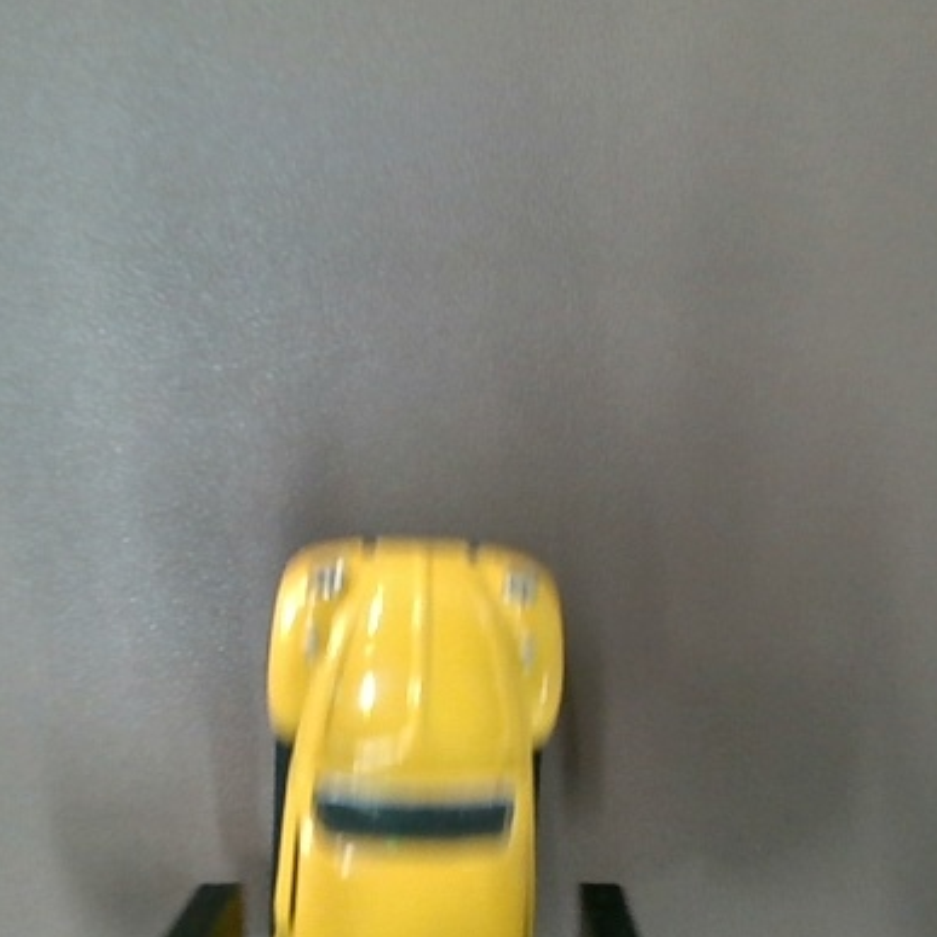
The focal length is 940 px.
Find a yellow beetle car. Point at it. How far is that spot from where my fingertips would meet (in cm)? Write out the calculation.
Where the fingertips would meet: at (408, 927), depth ≈ 16.4 cm
Yellow beetle car: at (415, 669), depth ≈ 13.3 cm
Forward = object depth - fingertip depth = 13.3 - 16.4 = -3.1 cm
Right of the fingertips ≈ 0.3 cm
Down from the fingertips ≈ -4.8 cm
Total distance = sqrt(forward^2 + right^2 + down^2) = sqrt((-3.1)^2 + 0.3^2 + (-4.8)^2) = 5.7 cm
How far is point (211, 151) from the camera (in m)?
0.15
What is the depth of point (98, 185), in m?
0.15
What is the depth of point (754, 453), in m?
0.17
